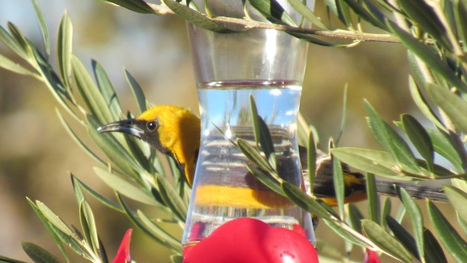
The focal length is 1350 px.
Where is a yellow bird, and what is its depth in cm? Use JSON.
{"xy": [186, 149], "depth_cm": 87.7}
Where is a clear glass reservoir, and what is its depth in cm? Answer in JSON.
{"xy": [245, 60], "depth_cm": 80.3}
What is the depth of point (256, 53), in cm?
80.3
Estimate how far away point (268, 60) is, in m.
0.801
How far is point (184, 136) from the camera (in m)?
0.870
